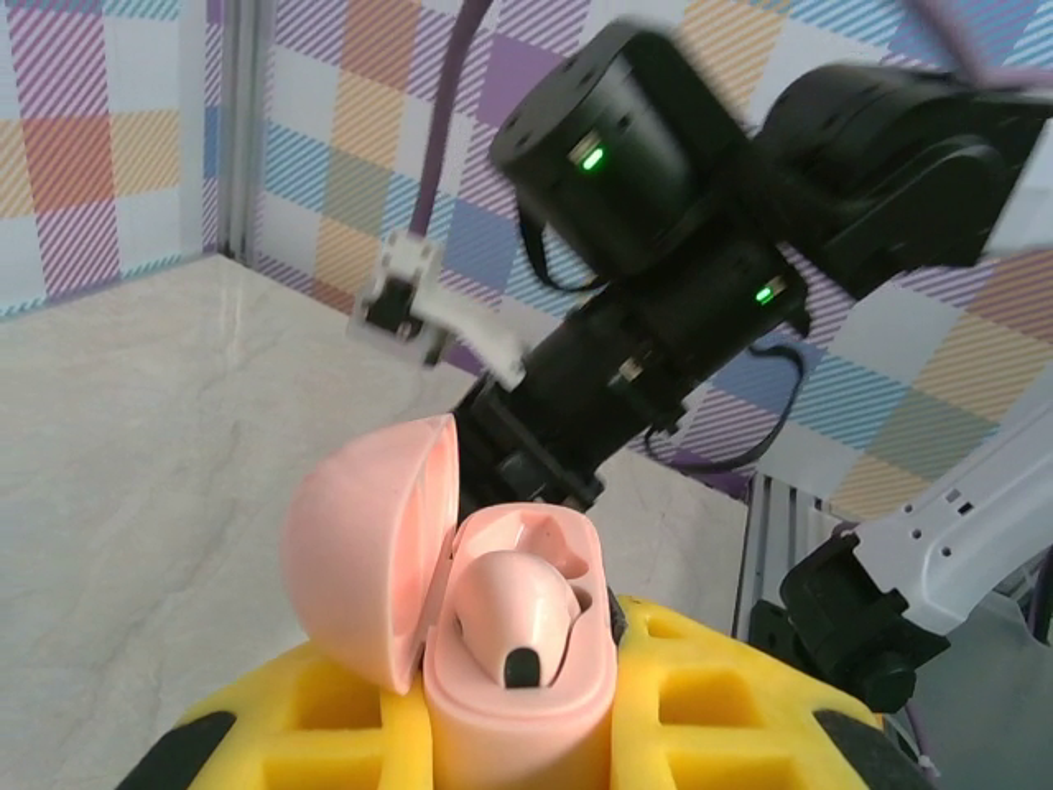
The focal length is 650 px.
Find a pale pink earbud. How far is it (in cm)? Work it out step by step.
Pixel: (517, 608)
Edges: (490, 674), (533, 555)
Span in the image = √((533 - 490)² + (674 - 555)²) = 127 px
Actual span ≈ 1.3 cm
Distance = focal length × actual span / span in the image = 650 × 1.3 / 127 = 6.7 cm
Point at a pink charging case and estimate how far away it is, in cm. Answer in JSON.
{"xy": [374, 563], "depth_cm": 5.9}
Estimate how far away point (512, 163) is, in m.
0.20
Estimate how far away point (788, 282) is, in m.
0.23
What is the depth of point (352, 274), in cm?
85.1
